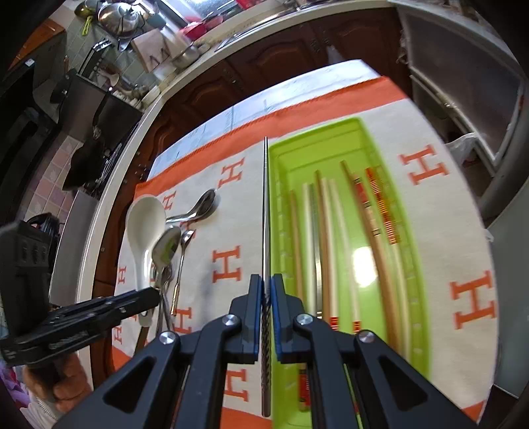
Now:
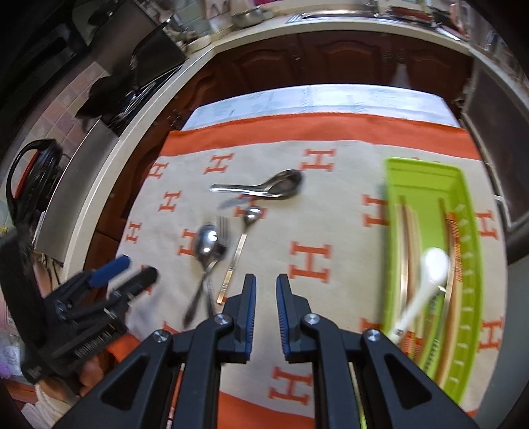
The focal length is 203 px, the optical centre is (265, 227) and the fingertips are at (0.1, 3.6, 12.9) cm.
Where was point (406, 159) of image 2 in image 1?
[292, 137]
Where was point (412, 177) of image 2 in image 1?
[310, 152]
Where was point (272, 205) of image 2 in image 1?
[200, 225]
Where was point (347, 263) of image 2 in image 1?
[255, 258]
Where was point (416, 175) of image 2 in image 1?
[314, 148]
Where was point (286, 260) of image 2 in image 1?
[210, 268]
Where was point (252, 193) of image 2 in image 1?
[185, 220]
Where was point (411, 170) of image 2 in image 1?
[305, 145]
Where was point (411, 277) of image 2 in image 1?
[324, 256]
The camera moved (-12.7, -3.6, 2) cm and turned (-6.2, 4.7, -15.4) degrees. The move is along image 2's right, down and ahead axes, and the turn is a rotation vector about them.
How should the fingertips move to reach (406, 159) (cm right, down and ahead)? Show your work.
Match in image 1: (292, 137)
Lens distortion: too large to triangulate
Depth ≈ 18.6 cm
Right of the camera ≈ 16.6 cm
Down from the camera ≈ -8.0 cm
Offset = (right, down, depth) - fingertips = (16.6, -8.0, 18.6) - (0.1, 3.6, 12.9) = (16.5, -11.6, 5.7) cm
Between the fingers? no
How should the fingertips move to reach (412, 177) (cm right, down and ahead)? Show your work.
Match in image 1: (310, 152)
Lens distortion: too large to triangulate
Depth ≈ 20.1 cm
Right of the camera ≈ 18.7 cm
Down from the camera ≈ -6.3 cm
Offset = (right, down, depth) - fingertips = (18.7, -6.3, 20.1) - (0.1, 3.6, 12.9) = (18.6, -9.9, 7.2) cm
Between the fingers? no
